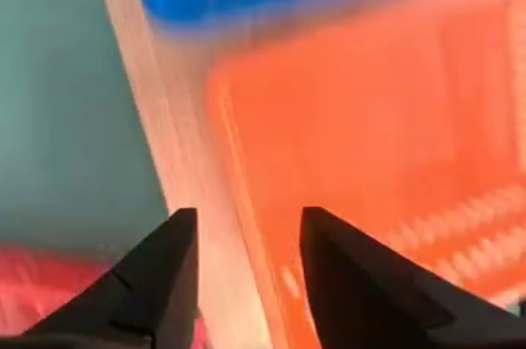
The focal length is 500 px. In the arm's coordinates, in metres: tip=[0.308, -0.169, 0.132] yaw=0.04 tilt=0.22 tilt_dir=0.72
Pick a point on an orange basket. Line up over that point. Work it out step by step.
Orange basket: at (463, 107)
Where the gripper would land: (199, 143)
Offset right in the image: about 0.130 m
Offset up in the image: about 0.010 m
Image right, in the arm's axes = (cos(yaw), sin(yaw)) = (cos(0.04), sin(0.04)) = (0.999, 0.040)
Image up, in the arm's axes = (-sin(yaw), cos(yaw)) = (-0.040, 0.999)
Move = offset right * image right + offset up * image up = 0.130 * (0.999, 0.040) + 0.010 * (-0.040, 0.999) = (0.129, 0.015) m
Target = tip + move = (0.308, -0.169) + (0.129, 0.015) = (0.437, -0.154) m
Distance to move = sqrt(0.129^2 + 0.015^2) = 0.130 m
Lined up before moving (within 0.02 m)? 0.130 >= 0.02, so no
